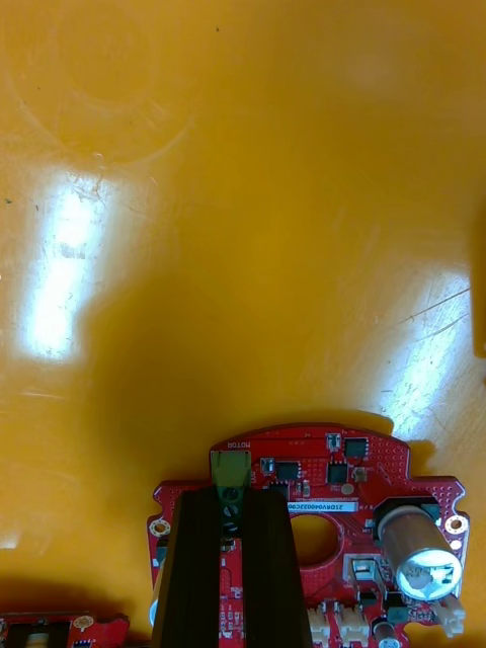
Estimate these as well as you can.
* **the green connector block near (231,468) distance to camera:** 4.1 in.
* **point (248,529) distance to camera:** 3.5 in.
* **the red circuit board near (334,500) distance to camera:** 4.3 in.
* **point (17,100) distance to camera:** 2.9 in.
